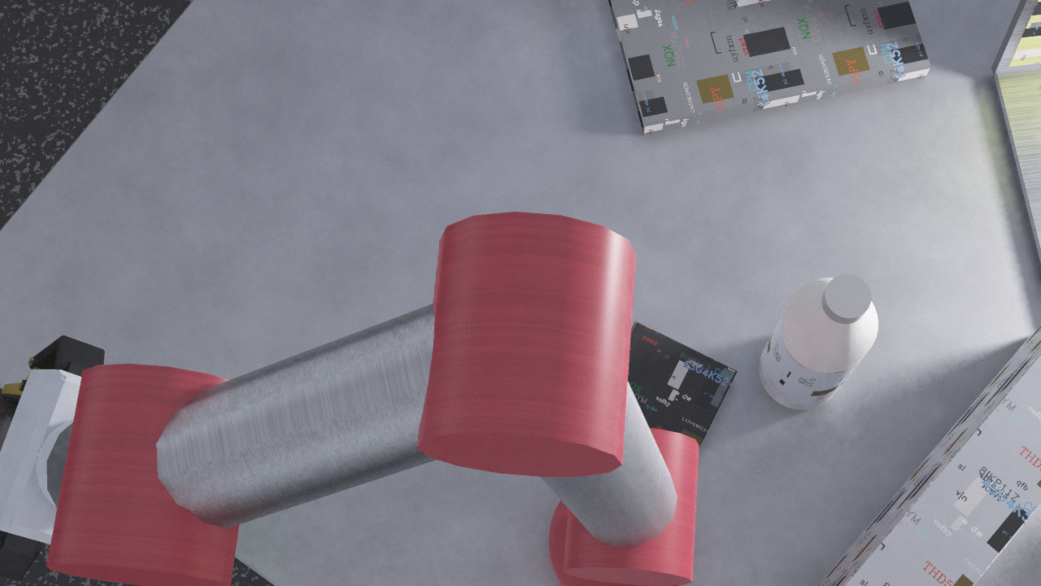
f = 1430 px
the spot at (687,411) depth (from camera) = 42 inches
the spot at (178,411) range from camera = 24 inches
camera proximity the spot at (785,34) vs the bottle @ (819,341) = the bottle @ (819,341)
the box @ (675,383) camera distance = 42 inches
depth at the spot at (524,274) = 21 inches
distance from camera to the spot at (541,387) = 20 inches
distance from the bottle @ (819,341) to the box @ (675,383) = 6 inches
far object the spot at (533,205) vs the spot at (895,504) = the spot at (533,205)
